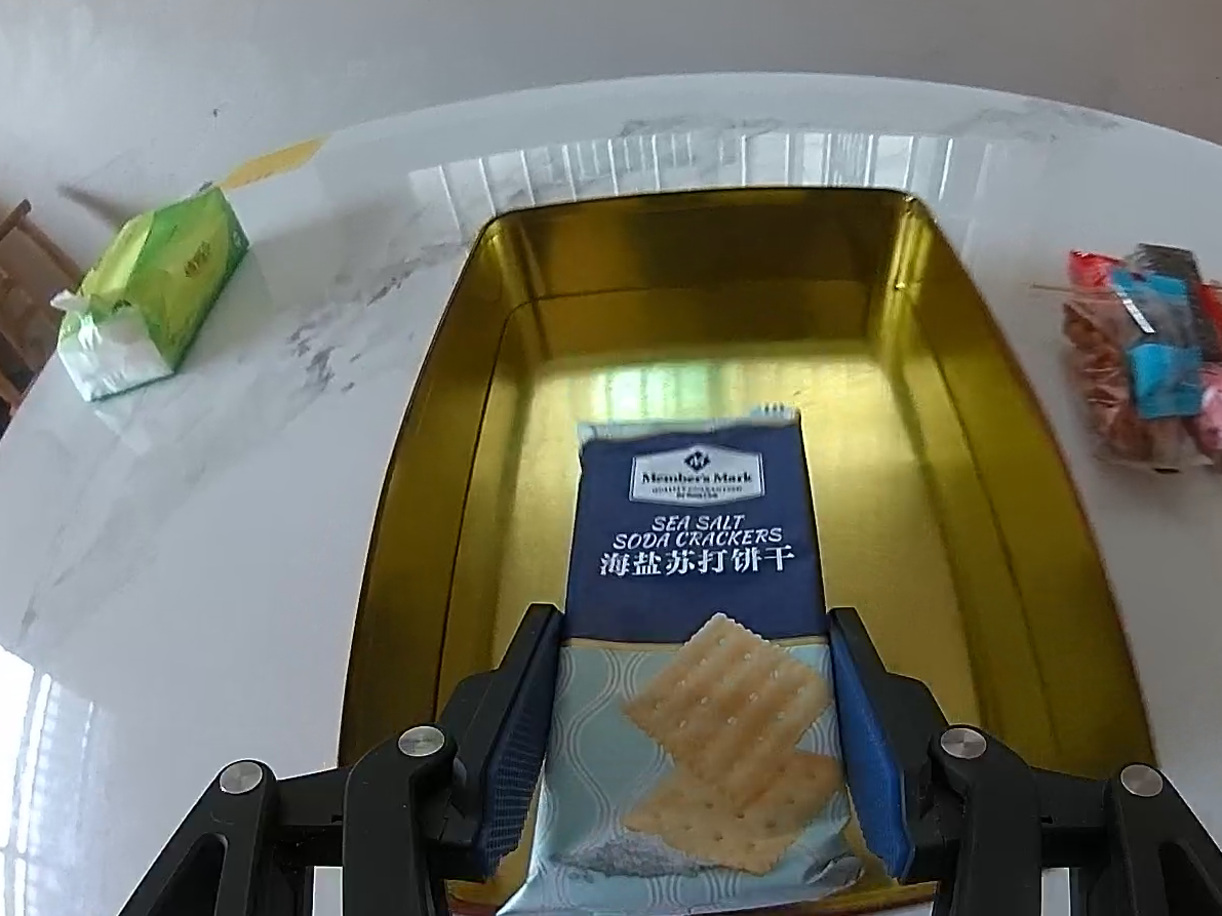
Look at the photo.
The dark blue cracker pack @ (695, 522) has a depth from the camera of 123 mm.
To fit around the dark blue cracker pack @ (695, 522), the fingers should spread 48 mm.
